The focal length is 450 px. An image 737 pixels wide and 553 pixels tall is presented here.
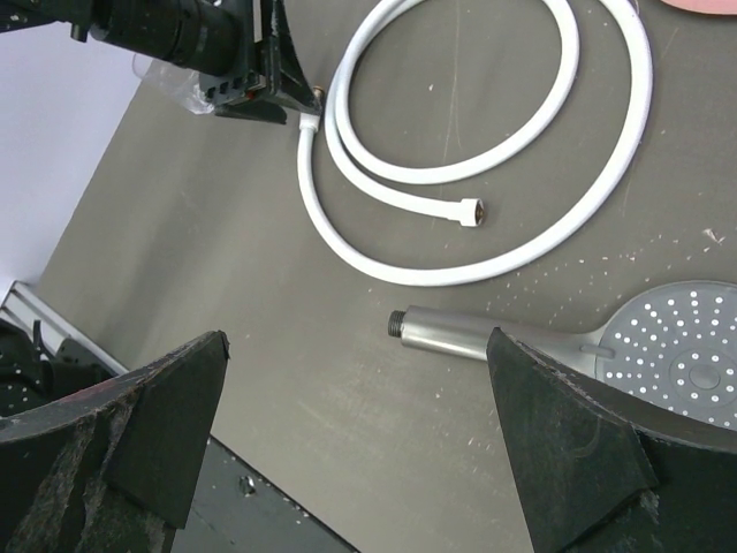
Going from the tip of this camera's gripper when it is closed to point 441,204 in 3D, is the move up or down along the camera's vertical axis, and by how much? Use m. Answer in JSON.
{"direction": "up", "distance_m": 0.085}

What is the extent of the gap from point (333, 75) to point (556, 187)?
0.956 feet

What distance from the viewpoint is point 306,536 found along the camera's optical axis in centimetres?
36.6

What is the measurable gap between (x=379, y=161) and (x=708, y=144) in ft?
0.844

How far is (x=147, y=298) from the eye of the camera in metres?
0.548

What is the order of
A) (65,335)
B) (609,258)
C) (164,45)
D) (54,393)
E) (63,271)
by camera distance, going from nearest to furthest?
(609,258)
(164,45)
(54,393)
(65,335)
(63,271)

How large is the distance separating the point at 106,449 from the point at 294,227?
40.1cm

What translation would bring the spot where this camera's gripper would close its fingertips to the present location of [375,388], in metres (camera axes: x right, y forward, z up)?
(0.010, 0.229, -0.071)

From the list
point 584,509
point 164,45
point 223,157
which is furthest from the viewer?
point 223,157

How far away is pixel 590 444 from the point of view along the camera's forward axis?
8.1 cm

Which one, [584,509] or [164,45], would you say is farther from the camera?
[164,45]

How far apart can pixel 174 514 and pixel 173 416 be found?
0.079 ft

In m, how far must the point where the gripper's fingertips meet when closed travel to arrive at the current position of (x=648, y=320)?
0.220

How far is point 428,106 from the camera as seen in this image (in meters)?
0.436

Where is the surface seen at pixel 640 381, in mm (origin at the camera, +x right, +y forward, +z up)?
(165, 271, -62)

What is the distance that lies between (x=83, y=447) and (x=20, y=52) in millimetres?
779

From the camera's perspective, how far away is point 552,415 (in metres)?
0.098

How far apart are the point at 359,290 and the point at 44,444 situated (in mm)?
348

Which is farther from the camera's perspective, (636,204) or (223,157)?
(223,157)

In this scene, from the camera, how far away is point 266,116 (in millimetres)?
463

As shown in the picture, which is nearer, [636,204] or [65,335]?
[636,204]

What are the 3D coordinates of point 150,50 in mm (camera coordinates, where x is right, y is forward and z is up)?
(-172, 351, 181)

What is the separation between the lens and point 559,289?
1.094ft

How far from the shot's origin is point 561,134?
36.6 centimetres

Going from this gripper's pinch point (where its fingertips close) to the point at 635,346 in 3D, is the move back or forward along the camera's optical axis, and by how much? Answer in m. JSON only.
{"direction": "forward", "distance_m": 0.129}

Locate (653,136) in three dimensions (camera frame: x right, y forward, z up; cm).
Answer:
(21.3, 33.3, 10.7)

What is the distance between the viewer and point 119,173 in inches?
25.97
